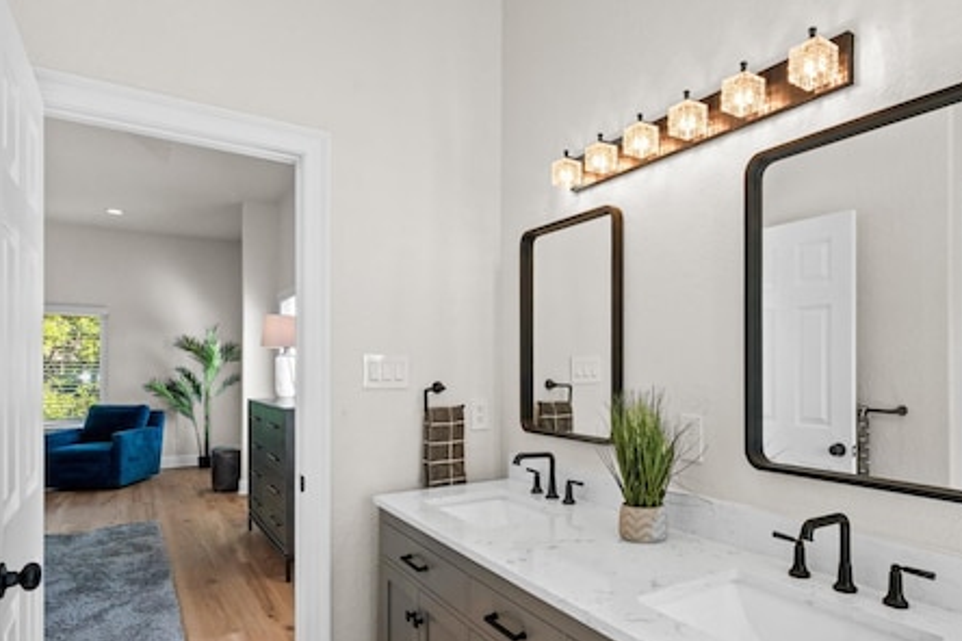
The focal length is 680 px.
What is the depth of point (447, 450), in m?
2.504
